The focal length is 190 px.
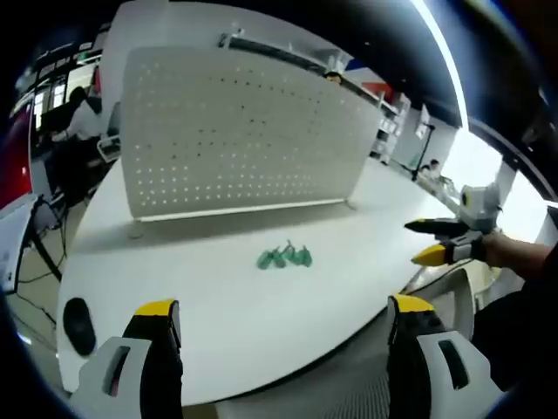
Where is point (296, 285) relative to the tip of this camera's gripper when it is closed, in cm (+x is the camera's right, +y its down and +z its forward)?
(2.9, 8.4, 20.3)

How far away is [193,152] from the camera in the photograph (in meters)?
0.326

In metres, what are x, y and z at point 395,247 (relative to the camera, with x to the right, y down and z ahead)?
(0.363, 0.108, 0.508)

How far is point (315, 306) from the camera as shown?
29.7cm

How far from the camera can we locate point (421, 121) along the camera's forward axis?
4.840 feet

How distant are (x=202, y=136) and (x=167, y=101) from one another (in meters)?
0.103

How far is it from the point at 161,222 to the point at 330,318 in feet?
1.336

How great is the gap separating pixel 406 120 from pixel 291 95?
554.8 cm

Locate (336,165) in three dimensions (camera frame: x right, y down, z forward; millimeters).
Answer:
(168, -149, 547)

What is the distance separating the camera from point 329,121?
0.433 m

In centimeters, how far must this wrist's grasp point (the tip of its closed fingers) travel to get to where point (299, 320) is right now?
19.4

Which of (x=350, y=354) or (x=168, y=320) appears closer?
(x=168, y=320)

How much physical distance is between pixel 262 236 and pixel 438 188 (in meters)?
3.493

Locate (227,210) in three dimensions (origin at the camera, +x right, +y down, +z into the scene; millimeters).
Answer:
(-136, -7, 456)

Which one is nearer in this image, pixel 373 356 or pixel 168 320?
pixel 168 320

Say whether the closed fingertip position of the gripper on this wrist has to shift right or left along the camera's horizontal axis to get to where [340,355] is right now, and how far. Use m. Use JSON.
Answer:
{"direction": "right", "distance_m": 0.097}

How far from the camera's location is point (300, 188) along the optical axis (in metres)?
0.533

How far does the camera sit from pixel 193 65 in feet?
0.719

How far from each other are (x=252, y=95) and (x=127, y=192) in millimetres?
326

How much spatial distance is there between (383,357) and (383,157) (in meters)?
4.518

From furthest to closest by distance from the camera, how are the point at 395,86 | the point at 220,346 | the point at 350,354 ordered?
the point at 395,86, the point at 350,354, the point at 220,346

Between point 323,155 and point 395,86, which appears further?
point 395,86

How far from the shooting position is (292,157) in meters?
0.451

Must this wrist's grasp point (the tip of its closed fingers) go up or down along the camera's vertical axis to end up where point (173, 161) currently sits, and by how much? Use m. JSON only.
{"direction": "up", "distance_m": 0.154}

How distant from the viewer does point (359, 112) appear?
18.01 inches

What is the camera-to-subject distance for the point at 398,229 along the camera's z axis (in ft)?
2.036

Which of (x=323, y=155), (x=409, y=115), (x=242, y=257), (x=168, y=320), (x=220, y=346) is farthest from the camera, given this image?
(x=409, y=115)
